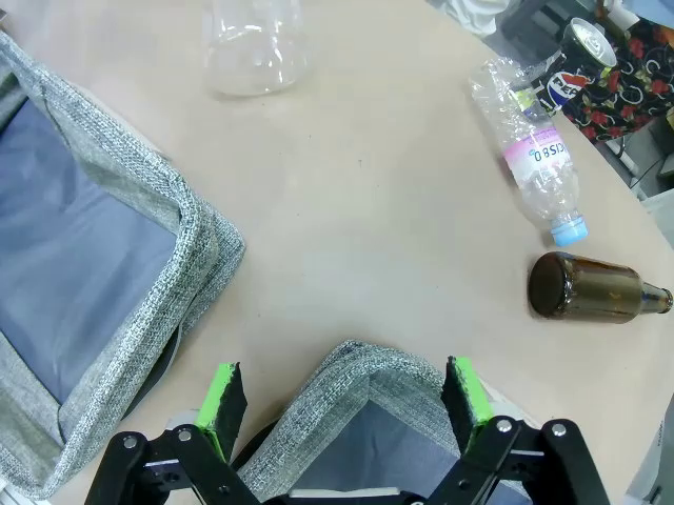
How far does the brown bottle at pixel x=595, y=290 sit from the tabletop at pixel x=369, y=200?
(A) 4.9 inches
(B) 12.1 inches
(C) 7.7 inches
(D) 19.2 inches
(C)
How far does pixel x=242, y=67 sit from the Can basket at pixel x=407, y=370?
(A) 3.7 inches
(B) 2.2 inches
(C) 6.2 inches
(D) 10.6 inches
(D)
How far does pixel x=312, y=148 sit from pixel x=34, y=437?
(A) 2.8 inches
(B) 6.0 inches
(C) 12.5 inches
(D) 26.2 inches
(C)
How far does pixel x=526, y=467 sit from pixel x=492, y=116?
(A) 11.8 inches
(B) 5.6 inches
(A)
How far does pixel x=403, y=223 sit from pixel x=364, y=172?
(A) 3.7 inches
(B) 2.0 inches
(C) 12.8 inches
(D) 6.9 inches
(B)
